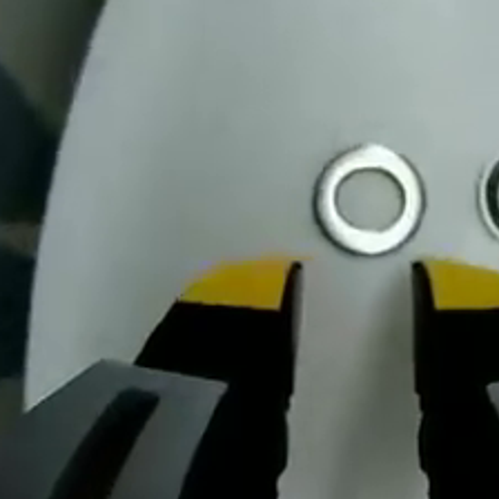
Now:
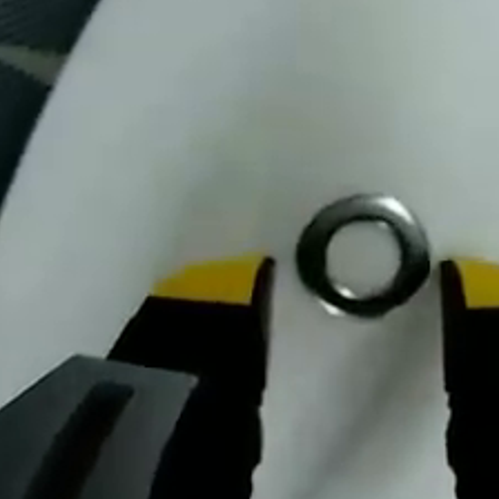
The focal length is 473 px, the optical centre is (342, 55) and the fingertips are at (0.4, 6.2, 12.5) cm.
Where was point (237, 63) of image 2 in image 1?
[210, 95]
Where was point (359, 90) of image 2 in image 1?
[312, 80]
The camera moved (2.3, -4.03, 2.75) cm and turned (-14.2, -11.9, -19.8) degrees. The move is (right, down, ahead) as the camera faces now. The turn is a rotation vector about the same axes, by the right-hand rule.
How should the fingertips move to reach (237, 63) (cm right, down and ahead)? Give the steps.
Same point in image 1: (210, 95)
Lens distortion: small
With the camera's turn undone = (210, 95) rotated by (14.2, 11.9, 19.8) degrees = (323, -50)
Parallax in y = -50 − 63 = -113 px
Pixels from centre = -50 − 55 = -105 px
Depth = (focal length × move down − pixels from centre × move ahead) ÷ parallax = (473 × (-4.03) − (-105) × 2.75) ÷ (-113) = (-1906.19 − (-288.75)) ÷ (-113) = -1617.44 ÷ (-113) = 14.3 cm
Right of the camera = (x − centre x) × depth ÷ focal length = (237 − 342) × 14.3 ÷ 473 = -3.2 cm
Down from the camera = (y − centre y) × depth ÷ focal length = (63 − 55) × 14.3 ÷ 473 = 0.2 cm
From the fingertips = (right, down, depth) − fingertips = (-3.2, 0.2, 14.3) − (0.4, 6.2, 12.5) = (-3.6, -6.0, 1.8) cm
If I closed now, would that point be between the fingertips? no
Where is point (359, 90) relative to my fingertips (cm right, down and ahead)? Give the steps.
Same point in image 1: (312, 80)
Lens distortion: small
With the camera's turn undone = (312, 80) rotated by (14.2, 11.9, 19.8) degrees = (423, -32)
Parallax in y = -32 − 90 = -122 px
Pixels from centre = -32 − 55 = -87 px
Depth = (focal length × move down − pixels from centre × move ahead) ÷ parallax = (473 × (-4.03) − (-87) × 2.75) ÷ (-122) = (-1906.19 − (-239.25)) ÷ (-122) = -1666.94 ÷ (-122) = 13.7 cm
Right of the camera = (x − centre x) × depth ÷ focal length = (359 − 342) × 13.7 ÷ 473 = 0.5 cm
Down from the camera = (y − centre y) × depth ÷ focal length = (90 − 55) × 13.7 ÷ 473 = 1.0 cm
From the fingertips = (right, down, depth) − fingertips = (0.5, 1.0, 13.7) − (0.4, 6.2, 12.5) = (0.1, -5.2, 1.2) cm
If I closed now, would that point be between the fingertips? no
